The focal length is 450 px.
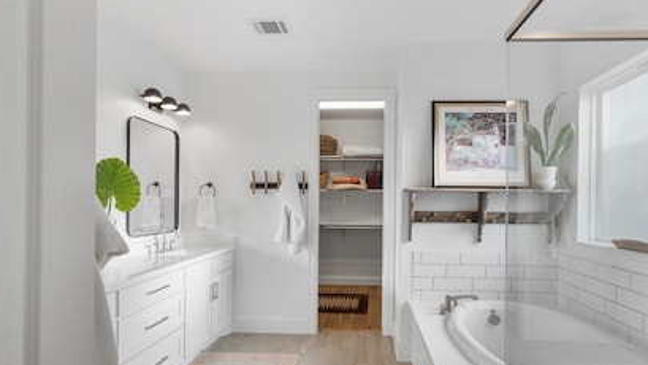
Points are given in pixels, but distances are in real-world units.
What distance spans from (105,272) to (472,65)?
111 inches

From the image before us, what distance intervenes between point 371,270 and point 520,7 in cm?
384

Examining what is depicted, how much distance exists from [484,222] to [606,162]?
2414mm

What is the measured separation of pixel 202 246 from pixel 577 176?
11.8 ft

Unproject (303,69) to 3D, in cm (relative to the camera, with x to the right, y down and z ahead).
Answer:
(-17, -101, 411)

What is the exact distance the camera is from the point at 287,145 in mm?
4122

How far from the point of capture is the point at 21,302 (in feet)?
2.11

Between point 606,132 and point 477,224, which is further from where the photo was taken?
point 477,224

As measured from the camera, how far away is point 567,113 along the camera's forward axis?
111 cm

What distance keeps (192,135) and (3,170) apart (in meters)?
3.70

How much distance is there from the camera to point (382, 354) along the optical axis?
3.41 metres

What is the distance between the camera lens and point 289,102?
13.6 ft

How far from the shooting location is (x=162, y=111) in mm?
3816

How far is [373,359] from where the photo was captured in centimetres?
332

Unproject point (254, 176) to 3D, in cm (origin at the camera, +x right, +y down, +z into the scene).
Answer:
(-61, -4, 412)

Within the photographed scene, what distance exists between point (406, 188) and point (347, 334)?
151cm

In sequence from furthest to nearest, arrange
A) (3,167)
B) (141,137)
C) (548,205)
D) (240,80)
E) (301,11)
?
(240,80)
(141,137)
(301,11)
(548,205)
(3,167)

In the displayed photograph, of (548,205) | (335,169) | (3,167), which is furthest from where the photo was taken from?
(335,169)

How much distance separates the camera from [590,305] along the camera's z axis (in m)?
1.00

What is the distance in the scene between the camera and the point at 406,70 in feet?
11.3

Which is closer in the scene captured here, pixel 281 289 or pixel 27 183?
pixel 27 183

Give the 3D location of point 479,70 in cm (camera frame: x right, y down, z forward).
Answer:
(119, -84, 336)

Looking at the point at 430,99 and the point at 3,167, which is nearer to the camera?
the point at 3,167
